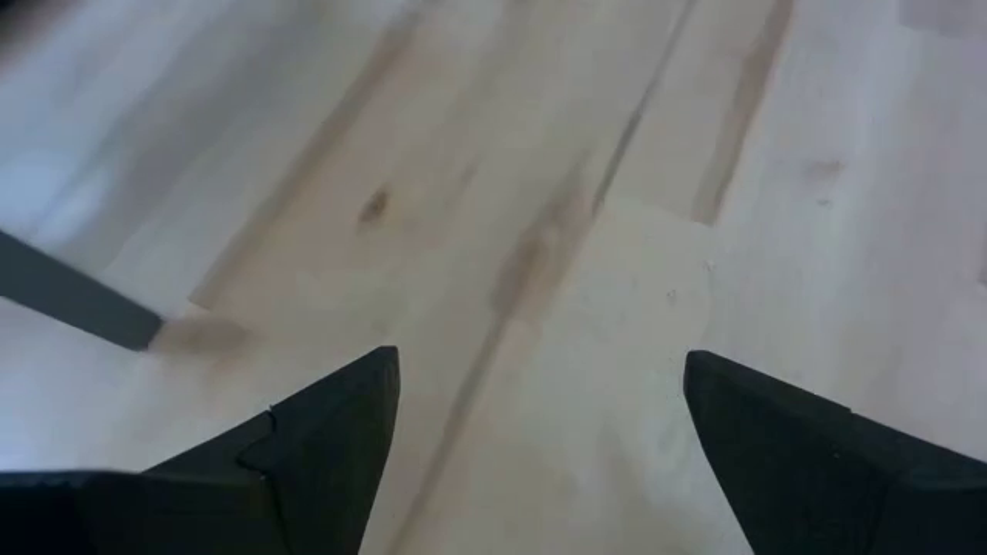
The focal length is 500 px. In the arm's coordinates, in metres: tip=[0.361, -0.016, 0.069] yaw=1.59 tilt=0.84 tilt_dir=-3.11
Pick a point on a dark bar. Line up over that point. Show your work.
Dark bar: pixel (50, 287)
Going straight down, the gripper lands at: (533, 428)
Gap right in the picture ~ -0.146 m
Gap up in the picture ~ 0.035 m
Picture right, in the arm's axes = (cos(yaw), sin(yaw)) = (cos(1.59), sin(1.59)) = (-0.019, 1.000)
Picture up, in the arm's axes = (-sin(yaw), cos(yaw)) = (-1.000, -0.019)
Move = gap right * picture right + gap up * picture up = -0.146 * (-0.019, 1.000) + 0.035 * (-1.000, -0.019) = (-0.032, -0.147) m
New position = tip + move = (0.361, -0.016) + (-0.032, -0.147) = (0.329, -0.163) m
Length of the move = sqrt((-0.032)**2 + (-0.147)**2) = 0.150 m
Lined up already (within 0.02 m)? 0.150 >= 0.02, so no
